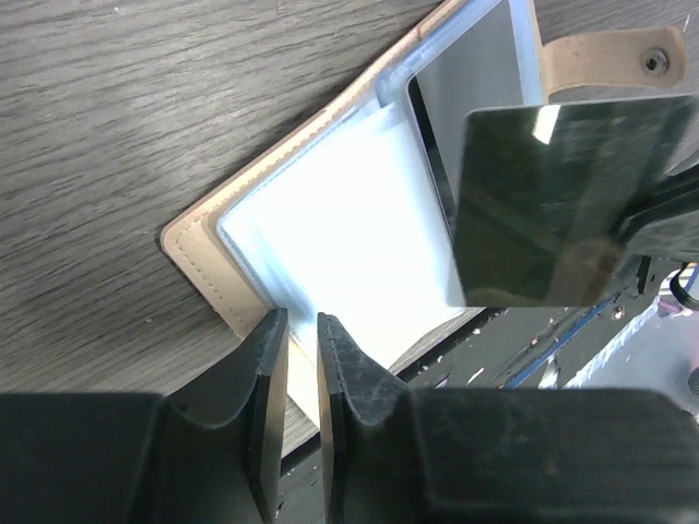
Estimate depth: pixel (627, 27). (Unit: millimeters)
237

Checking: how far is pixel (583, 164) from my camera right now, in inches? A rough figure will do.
6

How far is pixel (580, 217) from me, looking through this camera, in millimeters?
152

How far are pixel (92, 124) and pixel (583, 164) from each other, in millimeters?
130

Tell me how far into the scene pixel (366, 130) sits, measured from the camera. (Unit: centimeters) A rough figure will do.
15

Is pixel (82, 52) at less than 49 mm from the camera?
No

